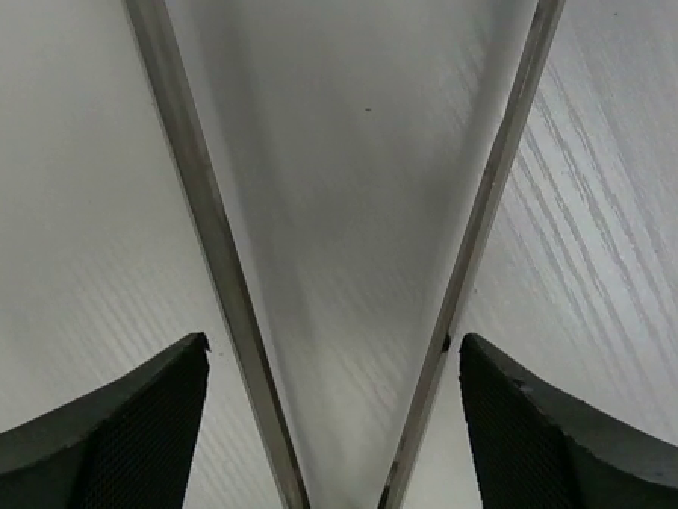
- Checking: how far is the spot at pixel (587, 56) from my camera right now? (in inches)
- 6.0 inches.
- Say how far the spot at pixel (669, 196) is from the spot at pixel (534, 131). (in inches)
- 1.6 inches.
- At what distance from the camera does the spot at pixel (111, 165) appear? (in inches)
- 6.7 inches.
